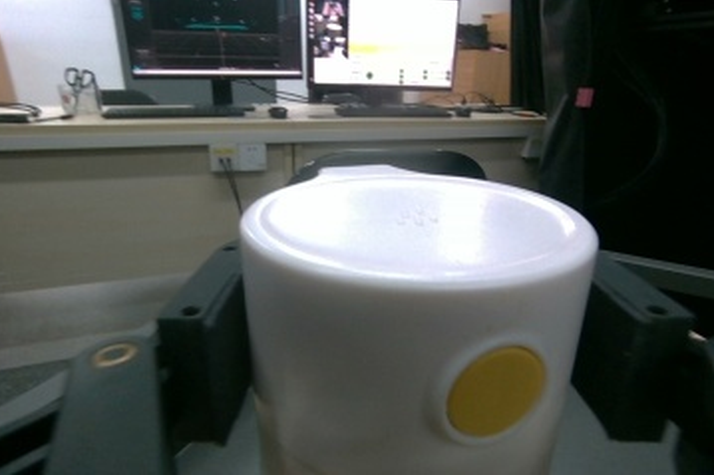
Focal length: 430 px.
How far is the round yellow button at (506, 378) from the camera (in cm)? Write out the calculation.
True size ≈ 1.5 cm
Endpoints: (457, 429), (534, 351)
Size in the image = √((534 - 457)² + (429 - 351)²) = 110 px
Distance = focal length × true size / size in the image = 430 × 1.5 / 110 = 5.9 cm
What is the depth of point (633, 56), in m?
1.225
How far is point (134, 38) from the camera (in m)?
1.480
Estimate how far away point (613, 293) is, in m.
0.075
